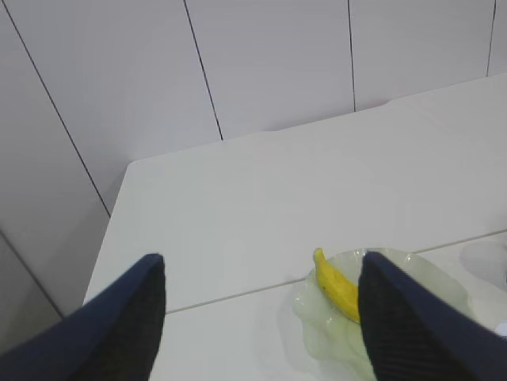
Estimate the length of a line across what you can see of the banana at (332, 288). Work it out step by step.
True size ~ 3.6 cm
Edges: (326, 295), (344, 278)
Apparent size = sqrt((344 - 326)**2 + (295 - 278)**2) = 25 px
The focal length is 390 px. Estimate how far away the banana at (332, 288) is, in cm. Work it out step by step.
Distance from the camera = focal length * true size / apparent size = 390 * 3.6 / 25 = 56.2 cm
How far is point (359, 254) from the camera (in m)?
0.59
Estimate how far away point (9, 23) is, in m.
0.93
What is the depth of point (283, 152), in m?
1.03
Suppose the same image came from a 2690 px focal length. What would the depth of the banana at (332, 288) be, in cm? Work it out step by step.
Distance from the camera = focal length * true size / apparent size = 2690 * 3.6 / 25 = 387.4 cm
